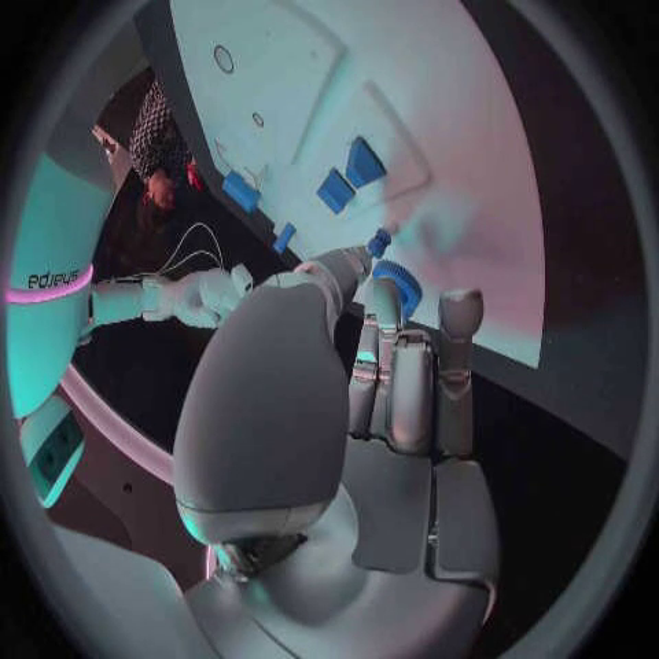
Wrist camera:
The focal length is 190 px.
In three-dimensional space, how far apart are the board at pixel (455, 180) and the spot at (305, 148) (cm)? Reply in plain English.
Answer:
A string stretched from the board at pixel (455, 180) to the spot at (305, 148) would measure 11.4 cm.
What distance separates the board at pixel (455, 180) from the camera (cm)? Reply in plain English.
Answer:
The estimated depth of the board at pixel (455, 180) from the camera is 7.6 cm.
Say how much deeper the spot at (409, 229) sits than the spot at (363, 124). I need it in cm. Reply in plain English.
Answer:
Relative to the spot at (363, 124), the spot at (409, 229) is further back by 5.4 cm.
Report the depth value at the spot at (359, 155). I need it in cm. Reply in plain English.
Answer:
In camera coordinates, the spot at (359, 155) has a depth of 8.7 cm.
